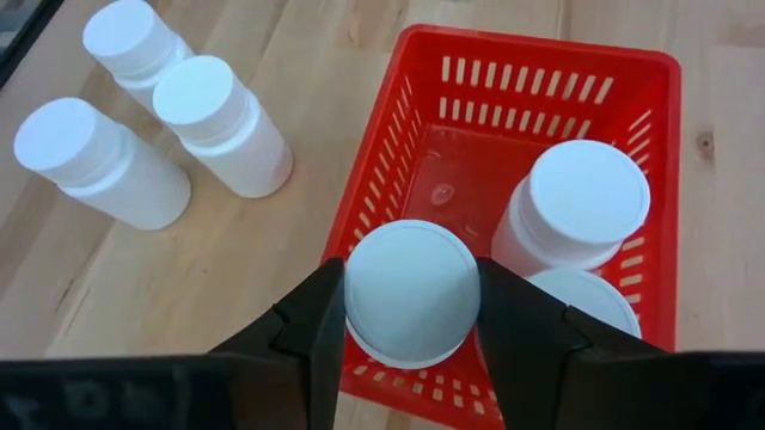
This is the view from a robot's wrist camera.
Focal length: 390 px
<question>Can you see whether the red basket or the bottle at (x=73, y=145) is farther from the camera?</question>
<answer>the red basket</answer>
<question>How wide is the bottle at (x=73, y=145), so I know how far to open the claw (mm)? Roughly is fine.</question>
<answer>39 mm</answer>
<question>What depth would a depth sensor at the camera report for the round white cap at (x=412, y=286) (mm)? Roughly is fine.</question>
<answer>98 mm</answer>
